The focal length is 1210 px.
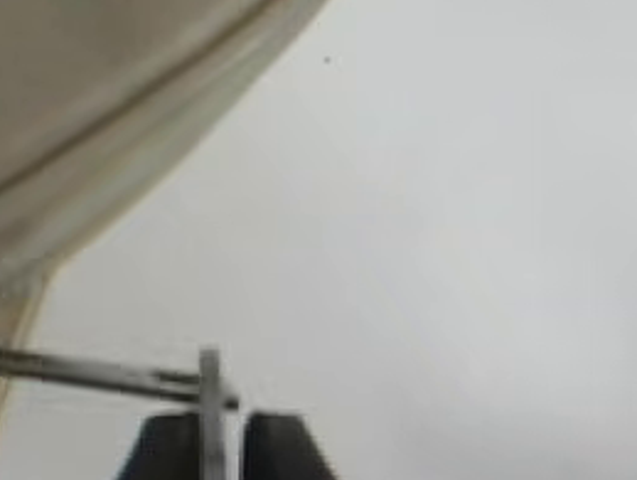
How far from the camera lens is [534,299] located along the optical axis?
1.042ft

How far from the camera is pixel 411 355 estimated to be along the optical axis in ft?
0.98

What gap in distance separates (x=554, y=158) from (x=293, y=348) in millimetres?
91

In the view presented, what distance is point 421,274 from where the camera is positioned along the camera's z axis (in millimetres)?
304

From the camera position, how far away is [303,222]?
290 mm

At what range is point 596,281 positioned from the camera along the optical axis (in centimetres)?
32.6

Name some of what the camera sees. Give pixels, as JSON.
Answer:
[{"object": "zipper", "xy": [67, 370]}]

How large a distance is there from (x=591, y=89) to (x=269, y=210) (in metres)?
0.10

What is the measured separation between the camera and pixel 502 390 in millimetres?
311

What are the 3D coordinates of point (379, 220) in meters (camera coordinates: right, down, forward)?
(0.015, -0.005, 0.300)

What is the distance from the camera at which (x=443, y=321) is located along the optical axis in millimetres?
305

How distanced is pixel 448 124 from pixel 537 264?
4.3cm

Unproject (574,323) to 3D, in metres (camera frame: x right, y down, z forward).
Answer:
(0.065, 0.021, 0.322)

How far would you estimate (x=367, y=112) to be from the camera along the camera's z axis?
0.30 meters

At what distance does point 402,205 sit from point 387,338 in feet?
0.11
